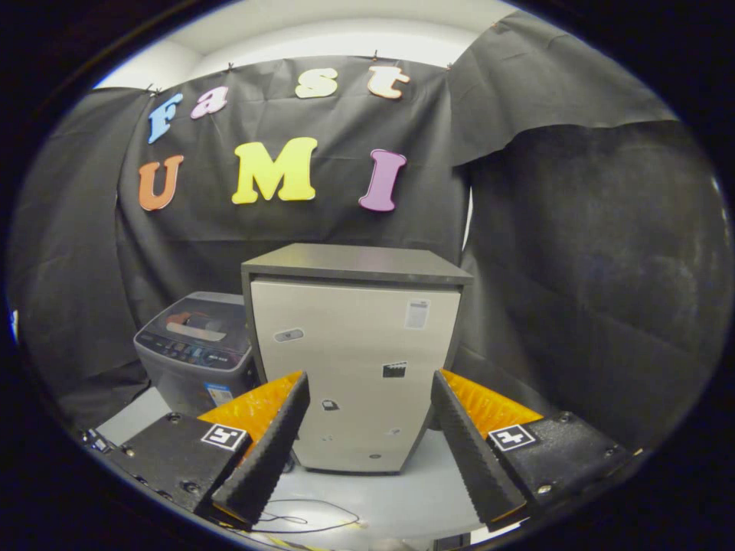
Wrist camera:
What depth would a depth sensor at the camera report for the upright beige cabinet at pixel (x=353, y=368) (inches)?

16.7 in.

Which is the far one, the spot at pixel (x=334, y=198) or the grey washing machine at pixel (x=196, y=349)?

The spot at pixel (x=334, y=198).

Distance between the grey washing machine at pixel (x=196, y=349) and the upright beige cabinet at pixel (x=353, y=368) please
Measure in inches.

14.9 in.

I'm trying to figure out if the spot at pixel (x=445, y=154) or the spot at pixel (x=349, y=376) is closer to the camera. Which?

The spot at pixel (x=349, y=376).

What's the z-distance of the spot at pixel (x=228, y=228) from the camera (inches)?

36.2 in.

